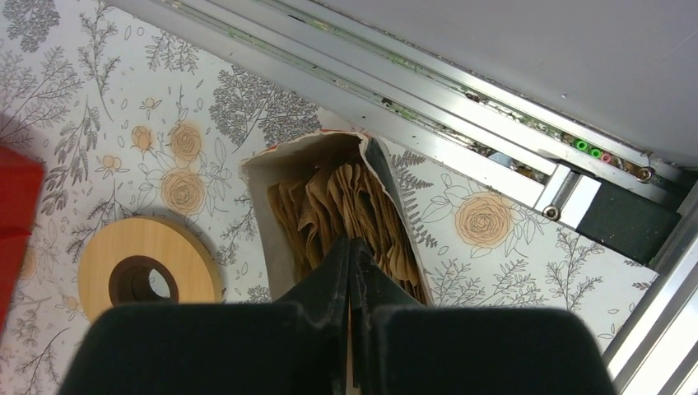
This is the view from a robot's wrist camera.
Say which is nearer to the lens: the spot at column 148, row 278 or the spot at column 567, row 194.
the spot at column 567, row 194
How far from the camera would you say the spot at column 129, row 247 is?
27.4 cm
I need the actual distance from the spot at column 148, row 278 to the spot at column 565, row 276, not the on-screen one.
33.3 cm
